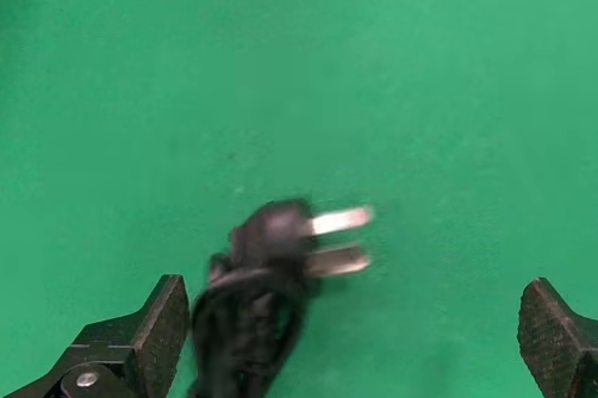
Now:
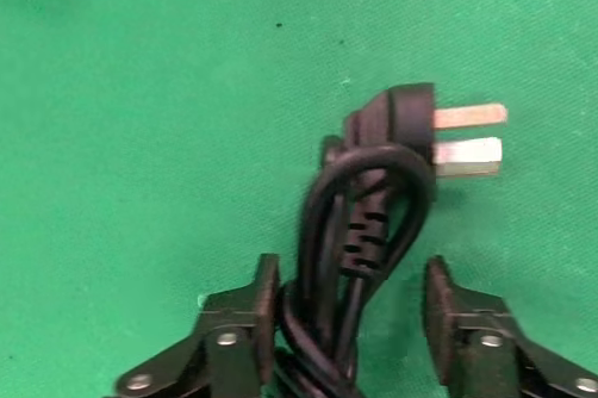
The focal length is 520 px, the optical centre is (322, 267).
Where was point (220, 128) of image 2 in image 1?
[130, 239]
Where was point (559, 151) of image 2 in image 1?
[427, 236]
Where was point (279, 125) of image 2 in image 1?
[182, 233]
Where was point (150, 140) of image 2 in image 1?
[66, 255]
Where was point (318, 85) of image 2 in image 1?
[214, 195]
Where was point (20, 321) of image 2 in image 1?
out of view
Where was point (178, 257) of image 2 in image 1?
hidden
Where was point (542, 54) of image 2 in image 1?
[404, 155]
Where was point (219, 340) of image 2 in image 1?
on the gripper
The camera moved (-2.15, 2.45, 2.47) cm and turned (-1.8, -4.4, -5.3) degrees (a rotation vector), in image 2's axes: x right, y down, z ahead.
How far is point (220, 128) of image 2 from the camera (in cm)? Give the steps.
In image 1: (130, 239)
Lens distortion: small
Corrected for the turn = (130, 239) rotated by (1.8, 4.4, 5.3) degrees = (178, 208)
Shift in y = 208 - 128 = 80 px
Pixels from centre = 208 - 267 = -59 px
Depth = (focal length · move down - pixels from centre · move ahead) / shift = (520 · 2.45 - (-59) · 2.47) / 80 = (1274 - (-145.73)) / 80 = 1419.73 / 80 = 17.7 cm
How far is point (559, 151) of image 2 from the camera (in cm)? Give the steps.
In image 1: (427, 236)
Lens distortion: small
Corrected for the turn = (427, 236) rotated by (1.8, 4.4, 5.3) degrees = (473, 231)
Shift in x = 473 - 559 = -86 px
Pixels from centre = 473 - 322 = 151 px
Depth = (focal length · move right - pixels from centre · move ahead) / shift = (520 · (-2.15) - 151 · 2.47) / (-86) = (-1118 - 372.97) / (-86) = -1490.97 / (-86) = 17.3 cm
